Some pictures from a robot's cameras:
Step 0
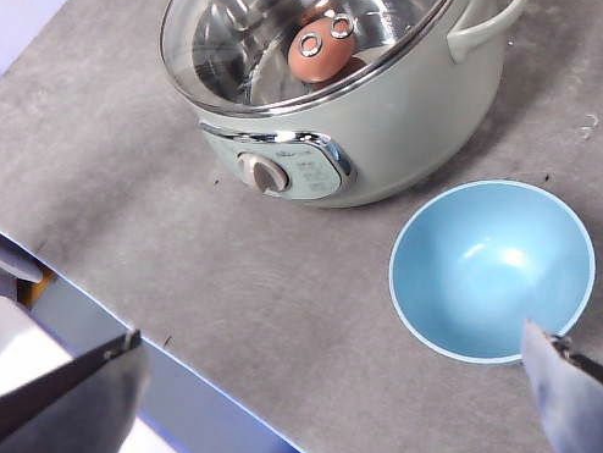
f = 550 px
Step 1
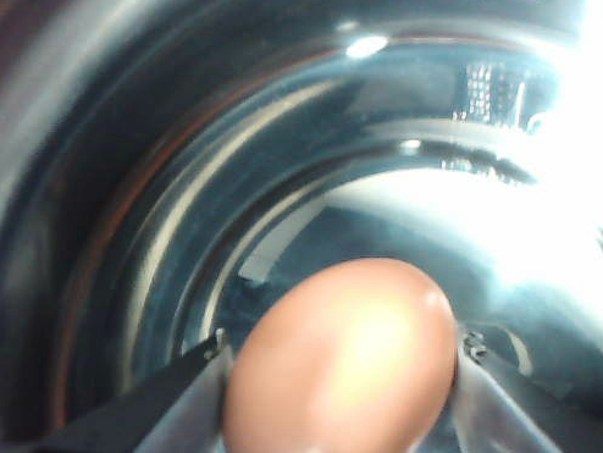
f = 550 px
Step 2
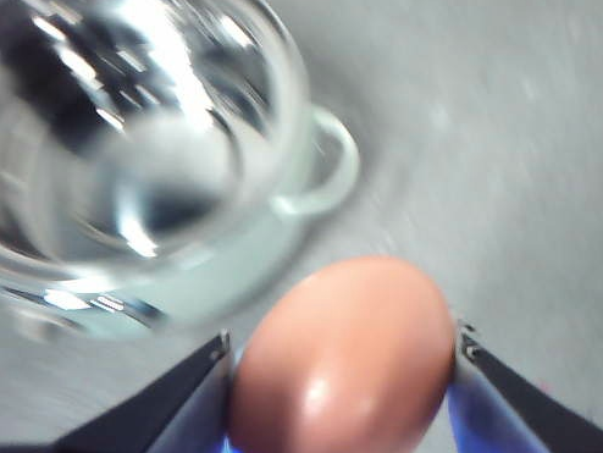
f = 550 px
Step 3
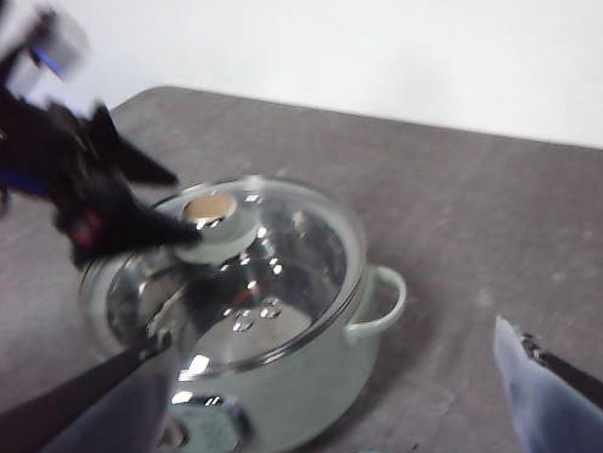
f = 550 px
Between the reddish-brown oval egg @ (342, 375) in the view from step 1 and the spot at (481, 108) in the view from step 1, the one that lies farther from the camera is the spot at (481, 108) in the view from step 1.
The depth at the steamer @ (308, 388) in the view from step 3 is sixteen inches.
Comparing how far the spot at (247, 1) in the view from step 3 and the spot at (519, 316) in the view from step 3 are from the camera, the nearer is the spot at (519, 316) in the view from step 3.
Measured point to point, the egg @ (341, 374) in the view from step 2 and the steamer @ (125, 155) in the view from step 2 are fifteen inches apart.
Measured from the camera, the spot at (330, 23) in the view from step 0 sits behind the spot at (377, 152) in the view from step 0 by three inches.
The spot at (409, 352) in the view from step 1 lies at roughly four inches from the camera.
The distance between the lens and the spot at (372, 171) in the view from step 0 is fifteen inches.
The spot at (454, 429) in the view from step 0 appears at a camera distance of thirteen inches.
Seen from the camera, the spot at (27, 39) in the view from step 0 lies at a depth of fifty-six inches.
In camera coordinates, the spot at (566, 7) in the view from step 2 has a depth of twenty inches.
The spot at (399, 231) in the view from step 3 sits twenty-seven inches from the camera.
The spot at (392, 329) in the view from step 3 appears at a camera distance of twenty-two inches.
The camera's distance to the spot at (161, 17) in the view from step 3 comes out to forty inches.
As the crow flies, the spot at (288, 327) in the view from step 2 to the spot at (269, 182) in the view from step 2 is eight inches.
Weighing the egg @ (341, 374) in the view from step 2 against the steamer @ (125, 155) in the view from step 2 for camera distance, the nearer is the egg.
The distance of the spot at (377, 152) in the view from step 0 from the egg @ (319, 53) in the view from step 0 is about four inches.
